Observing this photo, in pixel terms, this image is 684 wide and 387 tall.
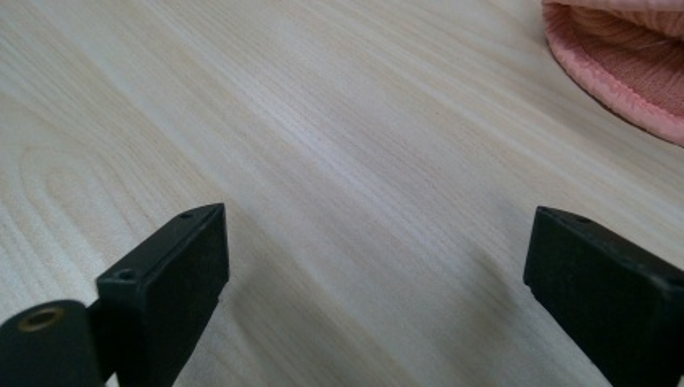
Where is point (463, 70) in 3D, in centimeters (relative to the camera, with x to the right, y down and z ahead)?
(4.9, -5.0, 14.0)

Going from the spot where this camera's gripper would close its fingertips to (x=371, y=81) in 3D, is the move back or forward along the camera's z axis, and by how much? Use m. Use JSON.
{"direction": "forward", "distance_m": 0.024}

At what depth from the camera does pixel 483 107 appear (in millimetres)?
133

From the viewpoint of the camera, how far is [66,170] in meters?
0.120

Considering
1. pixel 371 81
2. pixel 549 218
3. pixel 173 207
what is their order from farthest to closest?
pixel 371 81, pixel 173 207, pixel 549 218

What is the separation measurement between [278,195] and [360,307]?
0.044 metres

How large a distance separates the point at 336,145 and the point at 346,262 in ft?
0.137

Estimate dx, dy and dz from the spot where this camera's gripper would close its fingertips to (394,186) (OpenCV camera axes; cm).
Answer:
(0.9, -1.1, 0.7)

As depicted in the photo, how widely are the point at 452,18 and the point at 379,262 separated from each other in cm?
11.2

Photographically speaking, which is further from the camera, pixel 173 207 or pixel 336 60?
pixel 336 60

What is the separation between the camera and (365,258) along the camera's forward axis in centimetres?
10.9

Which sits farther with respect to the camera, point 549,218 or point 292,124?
point 292,124

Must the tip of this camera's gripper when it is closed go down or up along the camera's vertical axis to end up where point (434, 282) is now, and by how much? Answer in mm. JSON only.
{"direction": "down", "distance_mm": 19}

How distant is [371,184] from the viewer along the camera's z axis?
4.70 inches

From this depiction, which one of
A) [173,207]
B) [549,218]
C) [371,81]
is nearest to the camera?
[549,218]

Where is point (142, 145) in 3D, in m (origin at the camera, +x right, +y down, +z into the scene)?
(-0.070, -0.017, 0.124)

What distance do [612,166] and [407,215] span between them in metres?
0.077

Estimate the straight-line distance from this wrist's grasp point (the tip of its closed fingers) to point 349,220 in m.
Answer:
0.007

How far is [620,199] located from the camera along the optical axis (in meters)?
0.119

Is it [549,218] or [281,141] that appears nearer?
[549,218]

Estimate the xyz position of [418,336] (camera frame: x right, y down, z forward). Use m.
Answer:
(0.023, 0.041, 0.101)

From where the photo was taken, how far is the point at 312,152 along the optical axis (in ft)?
0.406

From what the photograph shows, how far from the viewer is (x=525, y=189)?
0.120 m

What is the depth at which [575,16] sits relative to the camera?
12.8cm

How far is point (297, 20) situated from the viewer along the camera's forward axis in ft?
0.488

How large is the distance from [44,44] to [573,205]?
21.1 cm
